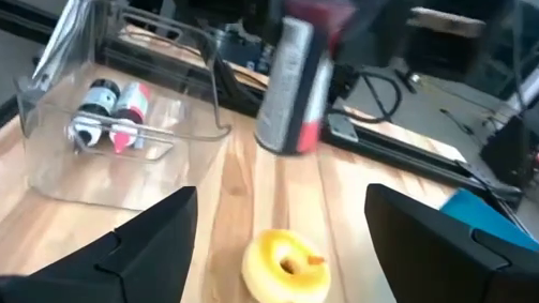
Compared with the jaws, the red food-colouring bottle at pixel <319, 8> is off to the right.
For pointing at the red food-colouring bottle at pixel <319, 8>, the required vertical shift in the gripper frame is up.
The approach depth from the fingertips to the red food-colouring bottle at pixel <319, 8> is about 61 millimetres.
